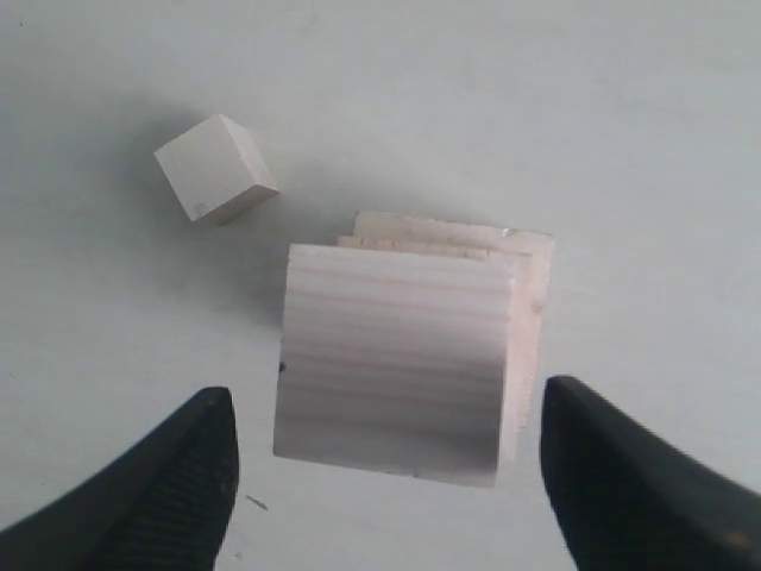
how far do my fingers have to go to hit the smallest cube, each way
Give it in centimetres.
left: 8.1, up: 1.5, forward: 19.1
